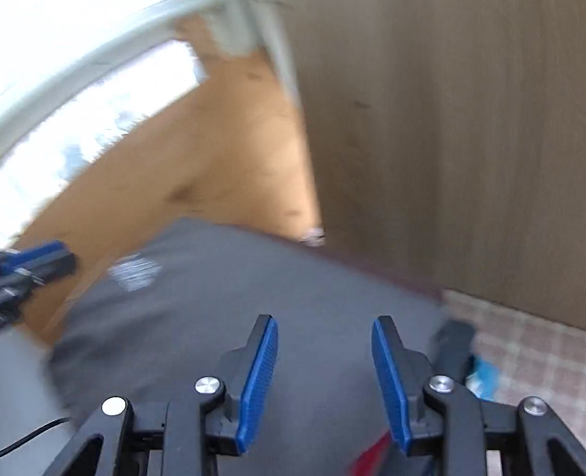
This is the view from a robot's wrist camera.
Query: Would you say pixel (499, 342) lies more than 0.1 metres from where the camera is? Answer yes or no.
Result: yes
Query: Depth of pixel (144, 160) from the viewer? [meters] A rough figure will do.
Result: 0.33 metres
Query: Let me know the depth of pixel (316, 310). [meters] A rough figure will do.
Result: 0.19 metres
Query: Find the distance between pixel (500, 109) and the camera. [meters] A rough figure will do.
Result: 0.21 metres
Query: Checking: how far is pixel (576, 89) from my camera right now? [meters] A rough figure will do.
Result: 0.15 metres
Query: checking depth order, pixel (585, 306) or pixel (521, 331) nearer the camera?
Result: pixel (585, 306)
